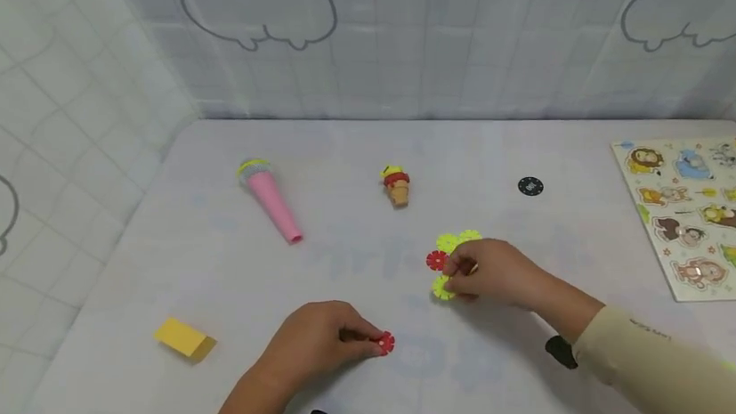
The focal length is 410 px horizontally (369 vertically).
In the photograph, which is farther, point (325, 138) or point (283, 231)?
point (325, 138)

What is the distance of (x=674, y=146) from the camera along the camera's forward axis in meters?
0.612

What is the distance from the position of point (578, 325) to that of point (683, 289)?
227mm

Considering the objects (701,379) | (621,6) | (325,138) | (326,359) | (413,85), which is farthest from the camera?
(325,138)

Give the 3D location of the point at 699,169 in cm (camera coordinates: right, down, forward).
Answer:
(51.4, -6.3, 57.8)

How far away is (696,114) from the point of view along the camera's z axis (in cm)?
65.6

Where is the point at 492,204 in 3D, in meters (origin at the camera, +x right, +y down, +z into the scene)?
(0.189, -0.004, 0.608)

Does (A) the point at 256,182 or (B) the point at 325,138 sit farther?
(B) the point at 325,138

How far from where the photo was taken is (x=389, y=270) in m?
0.569

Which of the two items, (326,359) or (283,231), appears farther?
(283,231)

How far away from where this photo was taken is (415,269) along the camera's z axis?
56.6cm

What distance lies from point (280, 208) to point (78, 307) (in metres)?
0.287

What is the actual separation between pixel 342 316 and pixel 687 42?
660 millimetres

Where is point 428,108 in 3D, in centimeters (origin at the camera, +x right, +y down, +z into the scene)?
(10.7, -19.2, 71.5)

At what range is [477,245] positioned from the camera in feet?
1.595

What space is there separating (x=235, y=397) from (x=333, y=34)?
0.516 m

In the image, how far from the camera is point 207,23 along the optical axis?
61.6cm

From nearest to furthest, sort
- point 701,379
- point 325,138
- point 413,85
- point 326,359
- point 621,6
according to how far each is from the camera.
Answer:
point 701,379 → point 326,359 → point 621,6 → point 413,85 → point 325,138

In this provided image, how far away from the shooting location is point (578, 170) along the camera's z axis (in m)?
0.618

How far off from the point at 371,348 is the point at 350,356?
0.037 metres

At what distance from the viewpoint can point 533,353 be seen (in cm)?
47.6

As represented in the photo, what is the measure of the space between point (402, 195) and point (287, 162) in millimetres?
215

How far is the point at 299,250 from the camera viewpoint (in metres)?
0.607
